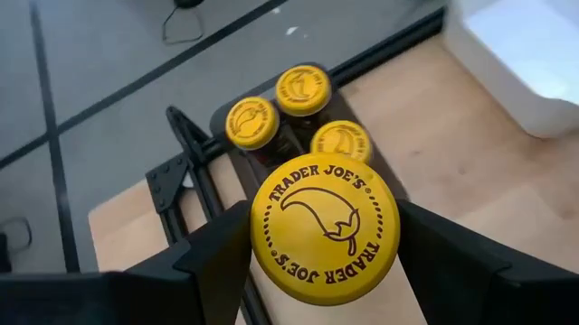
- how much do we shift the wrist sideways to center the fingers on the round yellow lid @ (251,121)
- 2 inches left
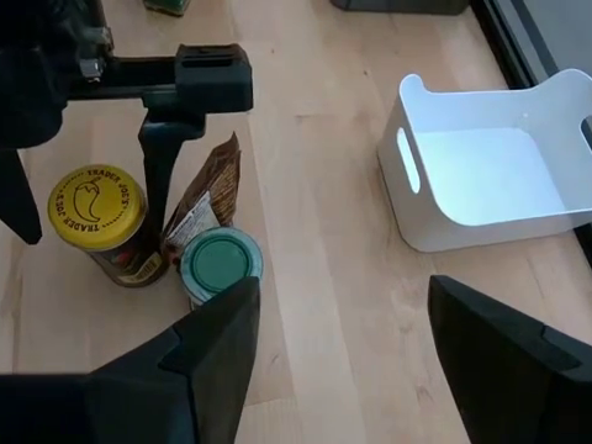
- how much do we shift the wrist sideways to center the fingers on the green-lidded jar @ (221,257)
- 2 inches left
